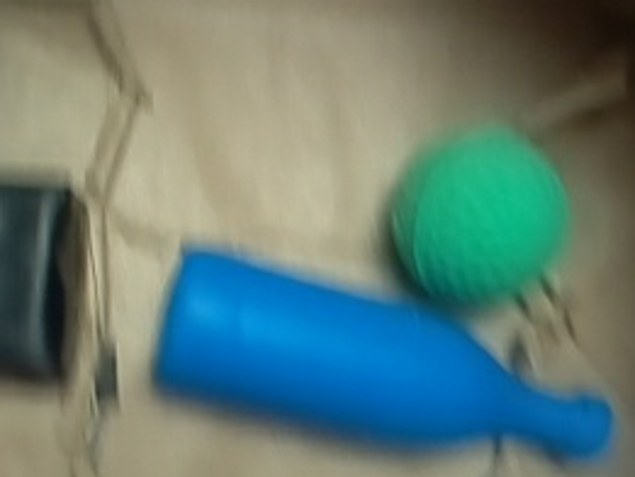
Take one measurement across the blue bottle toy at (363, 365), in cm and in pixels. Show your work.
Physical size ≈ 11.8 cm
Opposite edges: (167, 316), (611, 427)
Size in pixels = √((611 - 167)² + (427 - 316)²) = 458 px
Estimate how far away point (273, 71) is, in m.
0.222
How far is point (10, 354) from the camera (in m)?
0.197
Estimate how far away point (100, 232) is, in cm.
21.3
